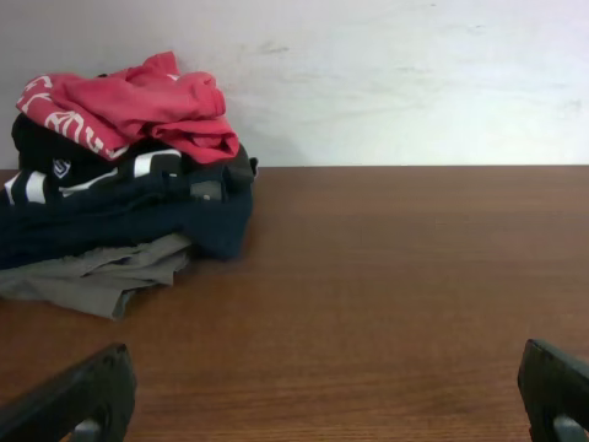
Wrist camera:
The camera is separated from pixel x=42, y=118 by 40 cm.
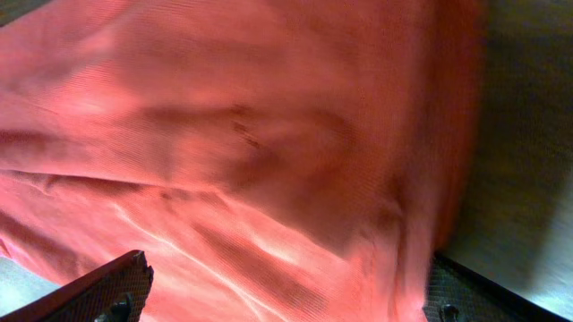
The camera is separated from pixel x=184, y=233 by 14 cm.
